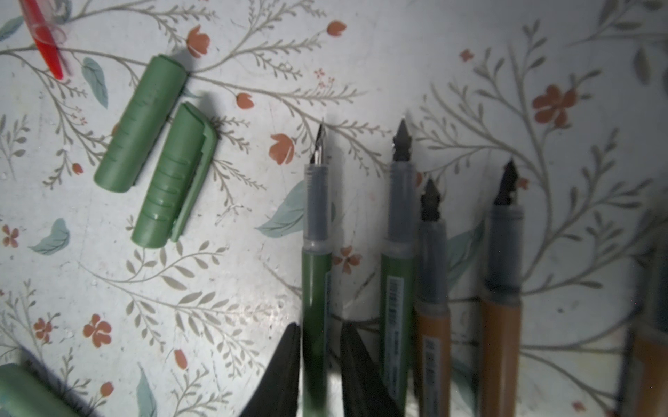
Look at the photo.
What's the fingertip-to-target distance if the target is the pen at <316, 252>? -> About 3.5 centimeters.
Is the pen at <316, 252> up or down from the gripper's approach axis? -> Up.
